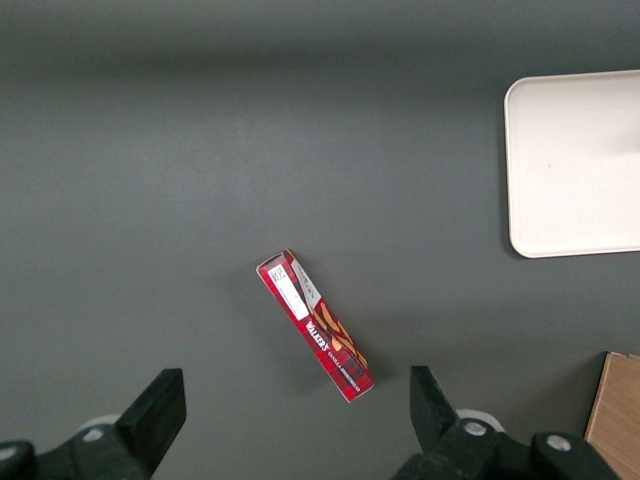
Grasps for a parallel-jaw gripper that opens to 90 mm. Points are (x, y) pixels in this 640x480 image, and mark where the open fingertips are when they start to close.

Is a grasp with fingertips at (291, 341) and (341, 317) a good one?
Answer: Yes

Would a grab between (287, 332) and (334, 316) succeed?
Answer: Yes

